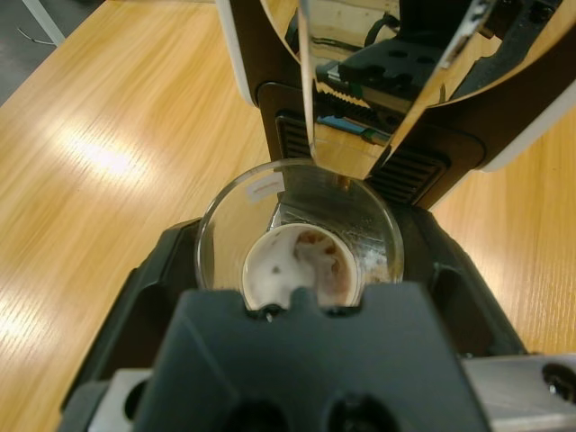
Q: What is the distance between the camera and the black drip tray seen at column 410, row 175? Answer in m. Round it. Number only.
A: 0.11
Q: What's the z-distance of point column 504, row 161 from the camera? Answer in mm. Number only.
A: 89
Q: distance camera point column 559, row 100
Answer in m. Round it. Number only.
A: 0.07
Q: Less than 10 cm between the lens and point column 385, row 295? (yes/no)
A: Yes
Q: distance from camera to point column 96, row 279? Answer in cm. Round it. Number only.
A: 20
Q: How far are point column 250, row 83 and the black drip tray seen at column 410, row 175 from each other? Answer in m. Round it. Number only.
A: 0.07
